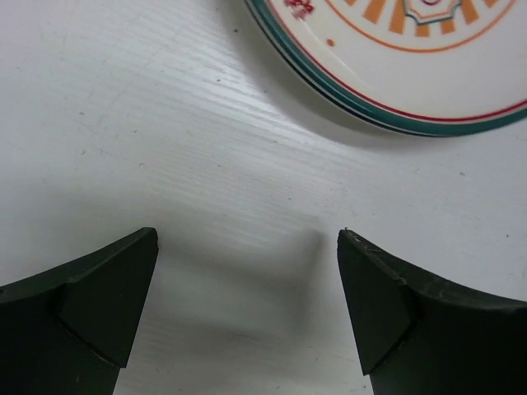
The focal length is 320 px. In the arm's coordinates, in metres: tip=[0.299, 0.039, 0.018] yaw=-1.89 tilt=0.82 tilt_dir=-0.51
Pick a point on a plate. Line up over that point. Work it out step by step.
Plate: pixel (429, 67)
Going straight down, the gripper lands at: (242, 233)
Error right in the picture ≈ 0.088 m
Error up in the picture ≈ 0.080 m
Picture right, in the arm's axes = (cos(yaw), sin(yaw)) = (cos(-1.89), sin(-1.89)) = (-0.314, -0.949)
Picture up, in the arm's axes = (-sin(yaw), cos(yaw)) = (0.949, -0.314)
Move = error right × picture right + error up × picture up = 0.088 × (-0.314, -0.949) + 0.080 × (0.949, -0.314) = (0.048, -0.109) m
Goal = tip + move = (0.299, 0.039) + (0.048, -0.109) = (0.347, -0.070) m
Length of the move = √(0.048² + (-0.109)²) = 0.119 m
Lined up to begin with (within 0.02 m)? 0.119 ≥ 0.02, so no
